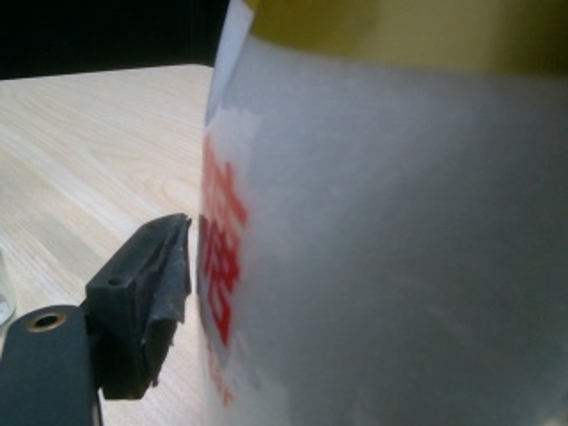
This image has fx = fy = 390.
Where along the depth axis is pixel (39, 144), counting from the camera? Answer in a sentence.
In camera coordinates, pixel (39, 144) has a depth of 33.2 centimeters.

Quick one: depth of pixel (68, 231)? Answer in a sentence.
From where the picture was taken, pixel (68, 231) is about 23.4 centimeters away.

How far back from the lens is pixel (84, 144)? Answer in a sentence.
From the viewpoint of this photo, pixel (84, 144) is 34.1 centimeters away.

